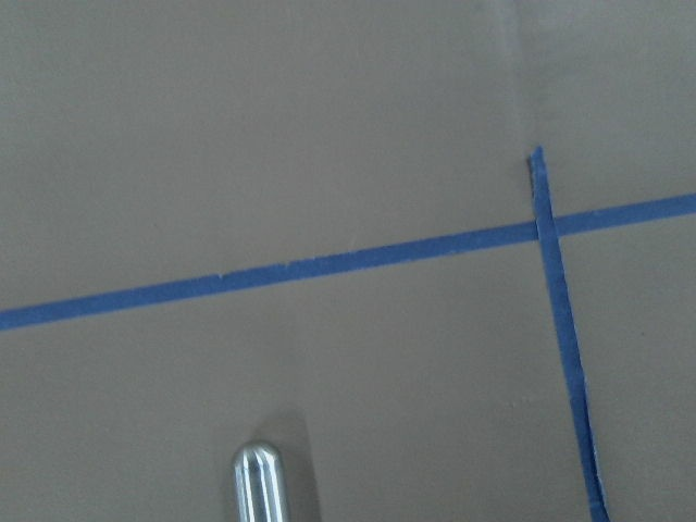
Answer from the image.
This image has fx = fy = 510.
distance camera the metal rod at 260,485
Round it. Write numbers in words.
twenty-five centimetres

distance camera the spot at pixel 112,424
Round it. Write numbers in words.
twenty-six centimetres

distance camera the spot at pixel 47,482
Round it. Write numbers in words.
twenty-five centimetres

